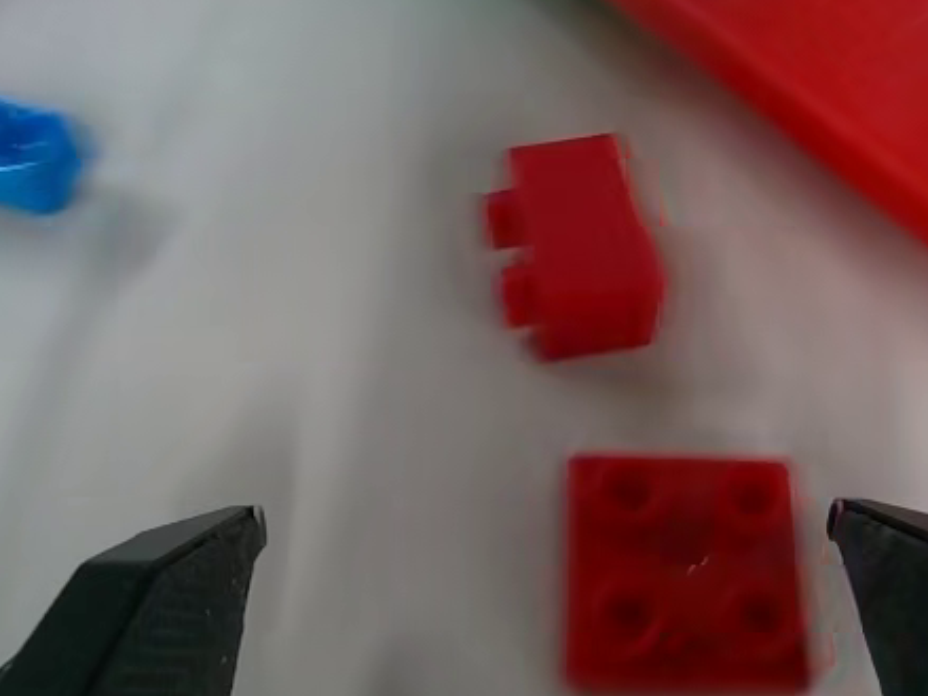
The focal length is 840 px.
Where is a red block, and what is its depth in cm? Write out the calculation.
Position in the image: (681, 563)
Edge pixels: (688, 460), (688, 694)
Size in pixels = 694 - 460 = 234 px
Real size: about 3.2 cm
Distance from the camera = focal length * real size / size in pixels = 840 * 3.2 / 234 = 11.5 cm
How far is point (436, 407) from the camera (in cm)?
13.9
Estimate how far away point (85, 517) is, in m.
0.13
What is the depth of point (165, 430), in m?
0.14
